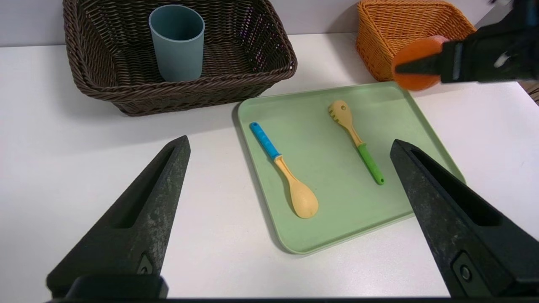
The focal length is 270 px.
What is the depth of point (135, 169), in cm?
38.5
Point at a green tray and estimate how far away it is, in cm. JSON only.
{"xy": [362, 205], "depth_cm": 43.8}
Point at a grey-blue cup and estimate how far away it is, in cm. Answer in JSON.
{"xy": [177, 22], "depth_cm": 39.8}
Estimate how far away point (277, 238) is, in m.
0.386
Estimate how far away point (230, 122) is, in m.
0.459
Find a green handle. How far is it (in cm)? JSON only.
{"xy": [365, 156], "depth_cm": 47.5}
